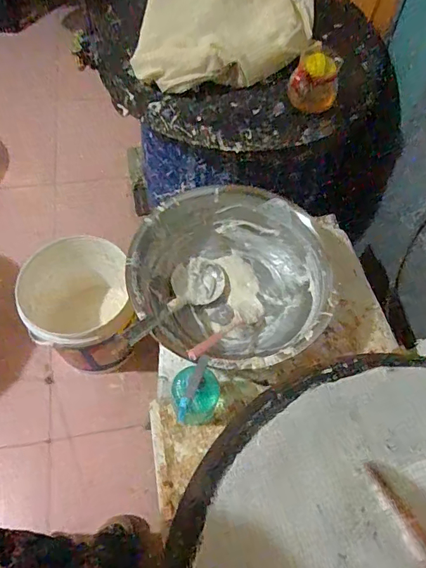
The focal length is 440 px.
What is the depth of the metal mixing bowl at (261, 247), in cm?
90.0
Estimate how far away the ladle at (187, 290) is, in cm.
84.8
